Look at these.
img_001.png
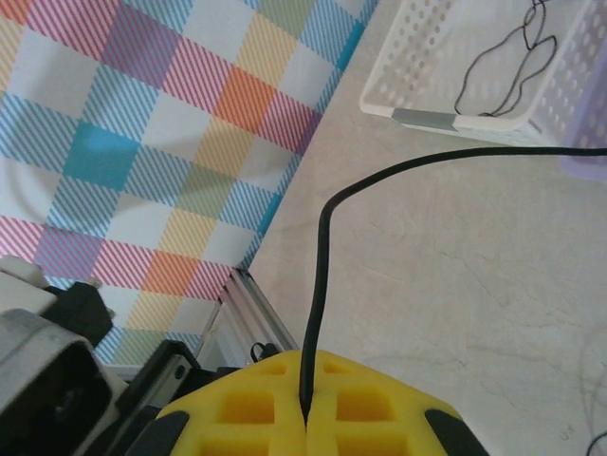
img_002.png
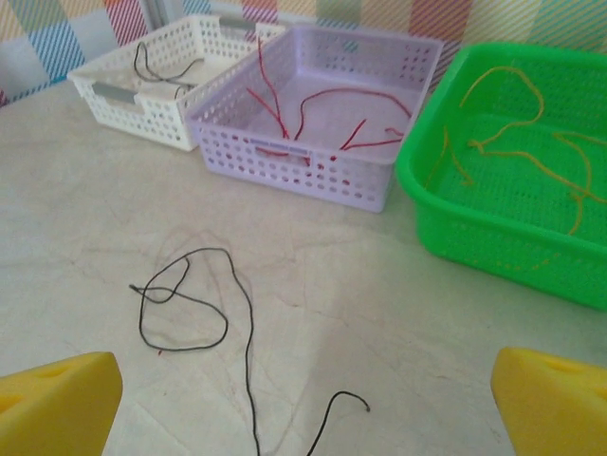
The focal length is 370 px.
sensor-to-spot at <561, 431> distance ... 7.0 cm
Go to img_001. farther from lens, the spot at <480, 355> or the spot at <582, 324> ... the spot at <480, 355>
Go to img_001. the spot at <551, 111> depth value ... 28.5 cm
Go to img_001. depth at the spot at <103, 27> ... 50.5 cm
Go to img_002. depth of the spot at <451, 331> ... 32.6 cm
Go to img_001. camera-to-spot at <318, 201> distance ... 59.5 cm
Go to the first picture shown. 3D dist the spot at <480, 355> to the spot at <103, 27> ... 60.6 cm
